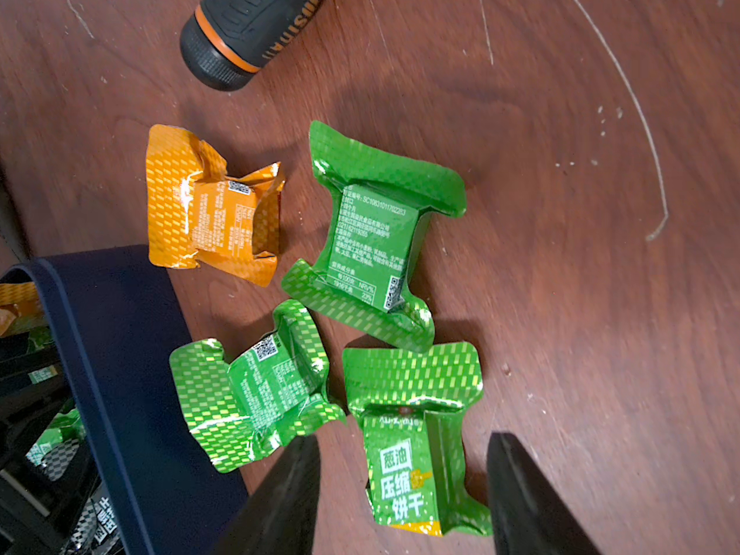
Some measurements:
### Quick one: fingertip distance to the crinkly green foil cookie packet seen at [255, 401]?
12.0 cm

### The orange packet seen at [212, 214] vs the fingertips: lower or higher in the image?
higher

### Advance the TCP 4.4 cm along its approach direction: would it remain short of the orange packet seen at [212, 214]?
yep

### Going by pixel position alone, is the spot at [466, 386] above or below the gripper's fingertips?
above

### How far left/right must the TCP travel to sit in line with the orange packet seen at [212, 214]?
left 9.5 cm

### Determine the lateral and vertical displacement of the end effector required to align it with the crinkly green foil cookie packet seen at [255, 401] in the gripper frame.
left 7.5 cm and down 6.1 cm

